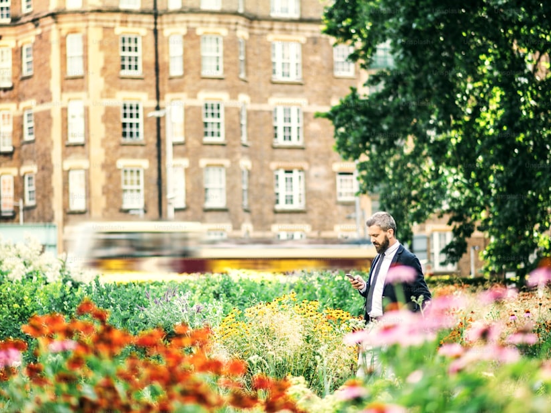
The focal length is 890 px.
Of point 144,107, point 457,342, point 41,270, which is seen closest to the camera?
point 457,342

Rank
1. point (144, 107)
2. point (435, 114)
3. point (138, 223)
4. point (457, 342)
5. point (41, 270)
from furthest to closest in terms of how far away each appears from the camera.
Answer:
point (144, 107) → point (138, 223) → point (435, 114) → point (41, 270) → point (457, 342)

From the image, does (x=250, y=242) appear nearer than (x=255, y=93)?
Yes

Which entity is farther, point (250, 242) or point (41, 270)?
point (250, 242)

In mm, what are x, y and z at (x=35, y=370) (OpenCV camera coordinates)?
(-1564, 1068, 5789)

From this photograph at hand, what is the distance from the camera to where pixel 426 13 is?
23858 mm

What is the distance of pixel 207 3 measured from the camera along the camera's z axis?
165 ft

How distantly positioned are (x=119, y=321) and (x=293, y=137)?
4191cm

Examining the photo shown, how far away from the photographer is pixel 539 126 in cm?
2289

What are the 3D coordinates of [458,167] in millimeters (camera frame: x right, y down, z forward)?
(5491, -1169, 26901)

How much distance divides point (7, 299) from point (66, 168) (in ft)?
123

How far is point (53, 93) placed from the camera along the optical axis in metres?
49.9

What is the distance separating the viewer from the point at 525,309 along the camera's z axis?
12479 mm

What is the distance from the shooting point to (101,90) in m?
48.9

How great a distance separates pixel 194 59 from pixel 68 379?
1768 inches

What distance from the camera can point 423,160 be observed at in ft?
93.9

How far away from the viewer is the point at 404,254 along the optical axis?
8038 mm

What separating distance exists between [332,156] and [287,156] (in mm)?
2726

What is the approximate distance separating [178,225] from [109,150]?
18248mm

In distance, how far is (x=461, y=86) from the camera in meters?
25.6

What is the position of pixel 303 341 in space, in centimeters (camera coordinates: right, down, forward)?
(30, 146, 965)

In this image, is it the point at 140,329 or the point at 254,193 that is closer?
the point at 140,329

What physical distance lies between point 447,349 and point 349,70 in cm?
4983
